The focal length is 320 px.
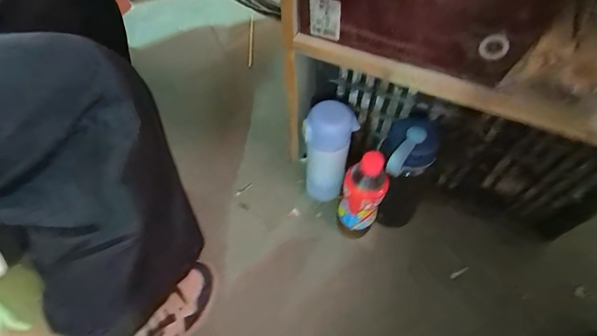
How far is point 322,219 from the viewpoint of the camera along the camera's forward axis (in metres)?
0.63

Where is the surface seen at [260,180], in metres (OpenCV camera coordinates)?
(-0.080, 0.026, 0.687)

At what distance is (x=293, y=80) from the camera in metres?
0.51

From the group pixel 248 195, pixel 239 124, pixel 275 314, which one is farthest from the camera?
pixel 239 124

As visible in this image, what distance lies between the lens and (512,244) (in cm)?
64.3

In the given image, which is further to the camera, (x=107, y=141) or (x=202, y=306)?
(x=202, y=306)

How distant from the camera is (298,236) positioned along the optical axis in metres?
0.64

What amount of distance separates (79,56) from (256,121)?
1.534 feet

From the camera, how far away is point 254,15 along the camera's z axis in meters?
0.99

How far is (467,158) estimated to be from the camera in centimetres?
54.4

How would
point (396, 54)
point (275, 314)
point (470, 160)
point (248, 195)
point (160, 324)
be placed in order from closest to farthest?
point (396, 54)
point (160, 324)
point (470, 160)
point (275, 314)
point (248, 195)

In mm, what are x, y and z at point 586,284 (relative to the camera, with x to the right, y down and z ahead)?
(448, 182, 506)

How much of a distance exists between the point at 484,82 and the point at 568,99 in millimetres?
85

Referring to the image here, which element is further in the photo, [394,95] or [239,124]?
[239,124]

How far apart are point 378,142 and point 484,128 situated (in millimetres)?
185

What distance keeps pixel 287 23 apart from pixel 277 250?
0.41m

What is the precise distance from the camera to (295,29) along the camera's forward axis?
434mm

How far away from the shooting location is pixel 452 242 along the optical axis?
641 mm

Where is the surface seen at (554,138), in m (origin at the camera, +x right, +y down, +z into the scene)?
(0.336, -0.038, 0.427)

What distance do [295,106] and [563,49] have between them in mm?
352

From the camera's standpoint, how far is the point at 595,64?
0.35 metres

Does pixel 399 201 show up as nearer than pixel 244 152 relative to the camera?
Yes
